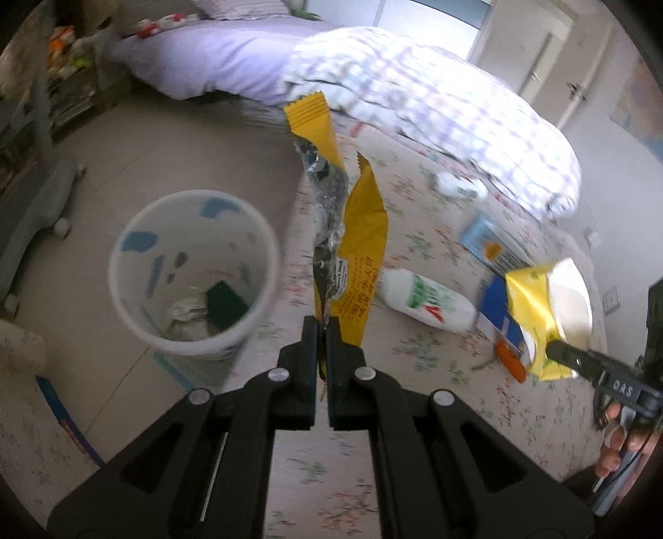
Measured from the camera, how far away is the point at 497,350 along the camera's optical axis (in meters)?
0.225

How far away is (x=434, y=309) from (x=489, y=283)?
13.6 centimetres

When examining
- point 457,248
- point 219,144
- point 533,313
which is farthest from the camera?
point 219,144

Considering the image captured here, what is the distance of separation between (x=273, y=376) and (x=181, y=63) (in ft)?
3.398

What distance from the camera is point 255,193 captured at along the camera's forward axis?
700 millimetres

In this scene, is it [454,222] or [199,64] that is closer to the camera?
[454,222]

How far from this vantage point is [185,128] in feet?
2.676

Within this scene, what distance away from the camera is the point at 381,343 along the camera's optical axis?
21.5 cm

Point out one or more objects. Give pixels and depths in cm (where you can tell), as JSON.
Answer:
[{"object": "yellow snack wrapper", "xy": [356, 231]}, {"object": "white bottle", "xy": [427, 300], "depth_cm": 22.4}, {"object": "white trash bin", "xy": [132, 265], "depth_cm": 23.4}, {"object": "grey chair", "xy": [37, 216]}]

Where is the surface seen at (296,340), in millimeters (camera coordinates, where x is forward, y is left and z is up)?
(200, 20, -64)

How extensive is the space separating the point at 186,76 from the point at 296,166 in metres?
0.553

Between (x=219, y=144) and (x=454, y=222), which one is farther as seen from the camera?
(x=219, y=144)

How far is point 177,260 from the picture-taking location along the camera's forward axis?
13.27 inches

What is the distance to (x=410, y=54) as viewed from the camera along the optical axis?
39.9 cm

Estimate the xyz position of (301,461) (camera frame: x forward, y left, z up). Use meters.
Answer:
(0.147, 0.015, -0.150)

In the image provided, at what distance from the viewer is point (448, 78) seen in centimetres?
37.7

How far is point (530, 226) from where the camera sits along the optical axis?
392 mm

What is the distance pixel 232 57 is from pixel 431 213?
2.271ft
